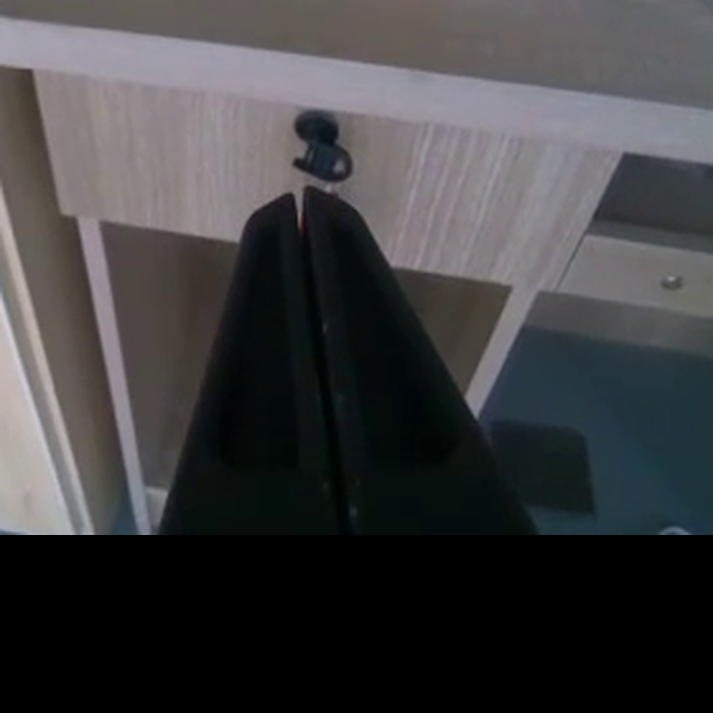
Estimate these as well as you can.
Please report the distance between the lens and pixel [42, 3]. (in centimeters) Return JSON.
{"estimate_cm": 37.6}
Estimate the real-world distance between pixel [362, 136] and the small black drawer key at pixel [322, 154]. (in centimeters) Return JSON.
{"estimate_cm": 2.5}
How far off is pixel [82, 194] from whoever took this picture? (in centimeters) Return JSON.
{"estimate_cm": 46.5}
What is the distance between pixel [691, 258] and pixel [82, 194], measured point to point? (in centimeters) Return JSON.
{"estimate_cm": 33.6}
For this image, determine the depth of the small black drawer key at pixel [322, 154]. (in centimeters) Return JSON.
{"estimate_cm": 40.9}
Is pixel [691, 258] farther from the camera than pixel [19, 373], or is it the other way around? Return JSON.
{"estimate": "pixel [19, 373]"}
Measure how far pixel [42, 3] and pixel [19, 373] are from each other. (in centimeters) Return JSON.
{"estimate_cm": 31.3}
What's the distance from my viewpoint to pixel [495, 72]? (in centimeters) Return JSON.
{"estimate_cm": 38.3}
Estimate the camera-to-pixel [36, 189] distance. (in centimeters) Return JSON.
{"estimate_cm": 50.1}
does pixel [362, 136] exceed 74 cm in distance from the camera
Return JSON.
{"estimate": false}
